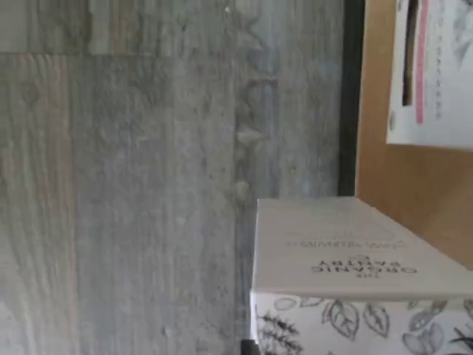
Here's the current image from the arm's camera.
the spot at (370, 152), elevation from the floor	6.9 centimetres
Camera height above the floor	40.1 centimetres
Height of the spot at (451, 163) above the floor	7.3 centimetres
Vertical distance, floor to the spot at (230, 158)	0.0 centimetres
